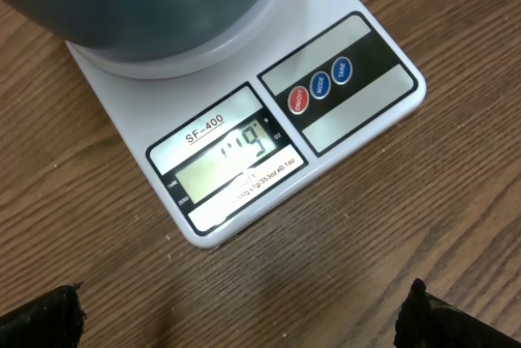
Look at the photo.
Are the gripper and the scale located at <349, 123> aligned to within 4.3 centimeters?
no
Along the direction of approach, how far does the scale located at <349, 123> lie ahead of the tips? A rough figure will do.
10 centimeters
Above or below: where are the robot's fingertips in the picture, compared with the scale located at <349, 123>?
below
